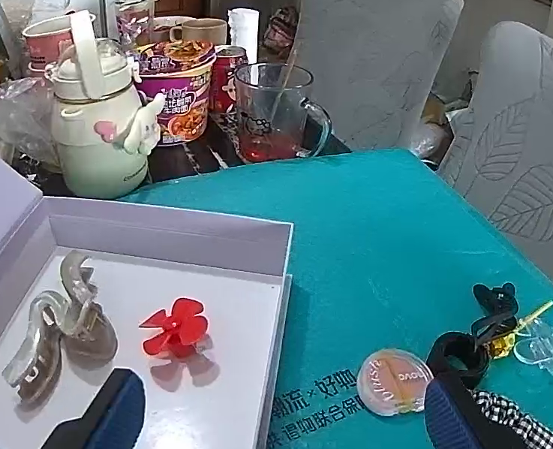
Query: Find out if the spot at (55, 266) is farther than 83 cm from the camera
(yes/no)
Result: no
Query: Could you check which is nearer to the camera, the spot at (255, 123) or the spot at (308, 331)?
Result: The spot at (308, 331).
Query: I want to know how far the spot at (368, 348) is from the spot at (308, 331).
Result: I'd say 4.7 cm.
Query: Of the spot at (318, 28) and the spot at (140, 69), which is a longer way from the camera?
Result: The spot at (318, 28), by depth.
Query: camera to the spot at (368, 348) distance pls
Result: Somewhere near 33.2 cm.
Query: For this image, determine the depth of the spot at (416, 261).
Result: Looks like 40.6 cm.
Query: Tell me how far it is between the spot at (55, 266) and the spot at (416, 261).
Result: About 32.6 cm.
